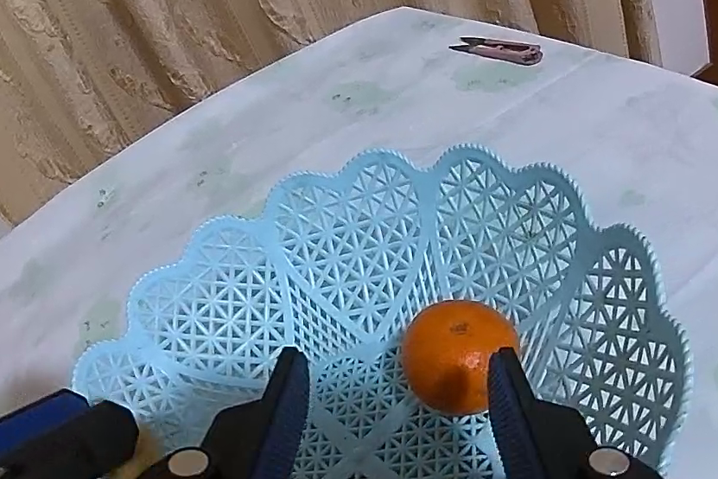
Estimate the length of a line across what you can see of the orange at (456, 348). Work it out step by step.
Physical span: about 3.7 cm
Endpoints: (426, 404), (482, 303)
Span in pixels = sqrt((482 - 426)^2 + (404 - 303)^2) = 115 px
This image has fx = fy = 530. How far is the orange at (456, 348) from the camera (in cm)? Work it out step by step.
Depth = focal length * physical span / span in pixels = 530 * 3.7 / 115 = 17.1 cm
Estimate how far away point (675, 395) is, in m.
0.10
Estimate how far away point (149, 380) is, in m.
0.20
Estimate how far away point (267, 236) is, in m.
0.23
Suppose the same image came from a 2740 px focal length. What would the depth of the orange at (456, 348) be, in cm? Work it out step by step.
Depth = focal length * physical span / span in pixels = 2740 * 3.7 / 115 = 88.2 cm
